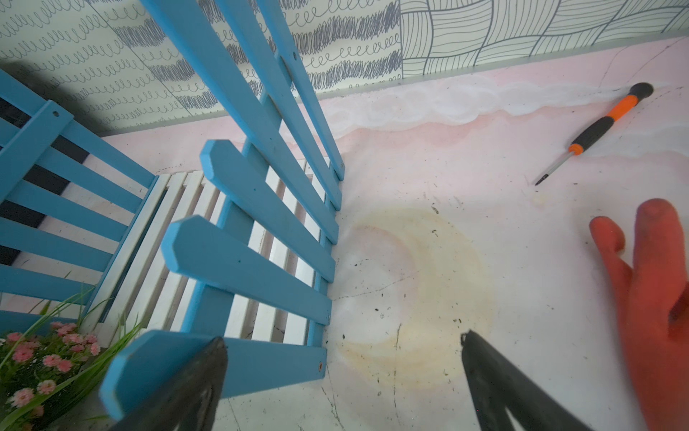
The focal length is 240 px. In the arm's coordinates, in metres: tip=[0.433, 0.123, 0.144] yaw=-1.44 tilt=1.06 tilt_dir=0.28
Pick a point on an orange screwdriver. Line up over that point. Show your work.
Orange screwdriver: pixel (587, 141)
Going straight down, the gripper lands at: (380, 365)
Offset right in the image ≈ 0.207 m
Offset up in the image ≈ 0.164 m
Image right, in the arm's axes = (cos(yaw), sin(yaw)) = (cos(-1.44), sin(-1.44)) = (0.130, -0.991)
Image up, in the arm's axes = (-sin(yaw), cos(yaw)) = (0.991, 0.130)
Move = offset right * image right + offset up * image up = 0.207 * (0.130, -0.991) + 0.164 * (0.991, 0.130) = (0.189, -0.184) m
Target = tip + move = (0.433, 0.123) + (0.189, -0.184) = (0.622, -0.061) m
Length of the move = sqrt(0.189^2 + (-0.184)^2) = 0.264 m
Lined up to begin with (within 0.02 m)? 0.264 >= 0.02, so no
